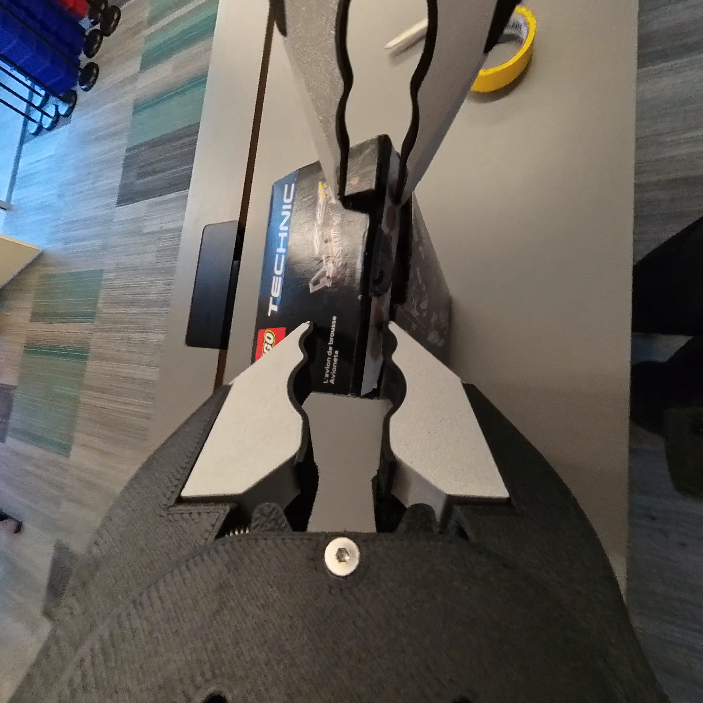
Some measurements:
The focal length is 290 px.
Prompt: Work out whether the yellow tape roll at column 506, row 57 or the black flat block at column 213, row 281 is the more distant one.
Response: The black flat block

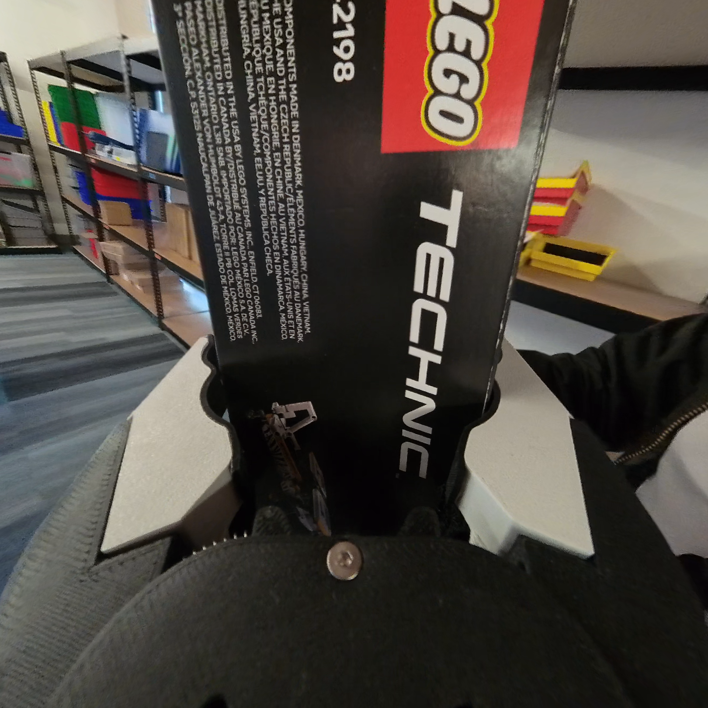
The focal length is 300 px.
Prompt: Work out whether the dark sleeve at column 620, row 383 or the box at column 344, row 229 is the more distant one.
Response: The dark sleeve

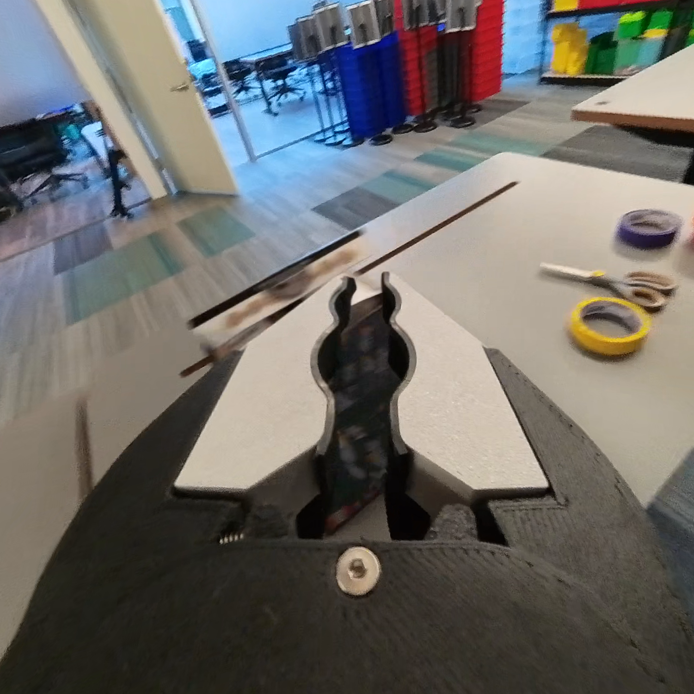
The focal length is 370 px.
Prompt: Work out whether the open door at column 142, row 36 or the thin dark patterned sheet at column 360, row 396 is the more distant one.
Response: The open door

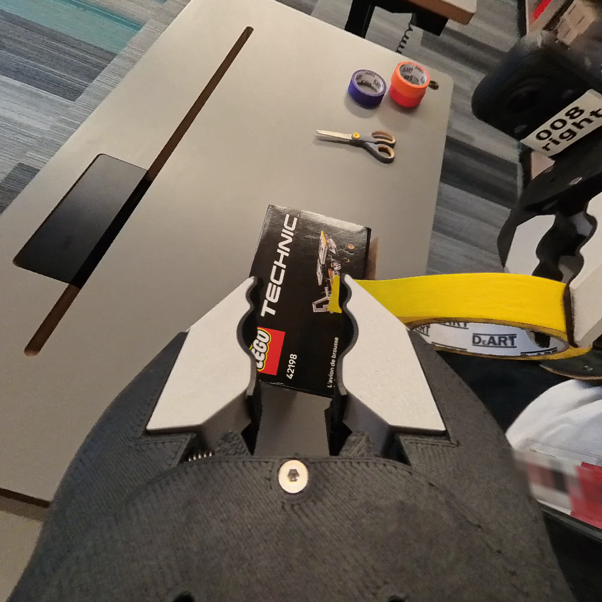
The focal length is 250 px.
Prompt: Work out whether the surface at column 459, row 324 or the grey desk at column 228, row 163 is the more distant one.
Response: The grey desk at column 228, row 163

